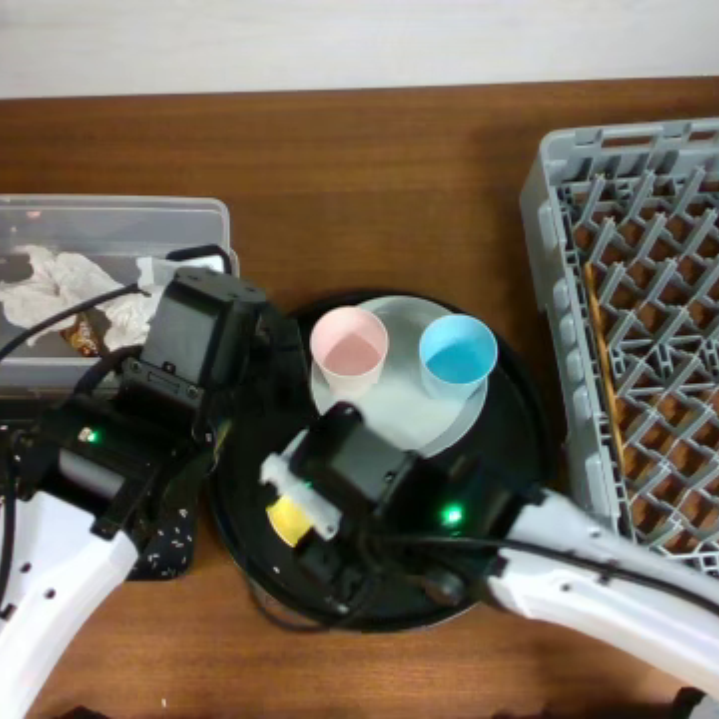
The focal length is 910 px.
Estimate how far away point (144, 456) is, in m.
0.47
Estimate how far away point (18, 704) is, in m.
0.43
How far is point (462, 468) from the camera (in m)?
0.56
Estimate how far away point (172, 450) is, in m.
0.48
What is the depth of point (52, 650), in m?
0.45
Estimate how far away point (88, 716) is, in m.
0.70
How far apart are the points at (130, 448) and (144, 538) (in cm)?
5.3
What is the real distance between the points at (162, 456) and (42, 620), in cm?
9.7
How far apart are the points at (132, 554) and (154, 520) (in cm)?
2.3
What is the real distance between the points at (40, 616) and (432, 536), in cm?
22.0
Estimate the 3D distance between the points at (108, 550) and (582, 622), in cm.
25.5
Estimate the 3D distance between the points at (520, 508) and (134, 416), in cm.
22.3
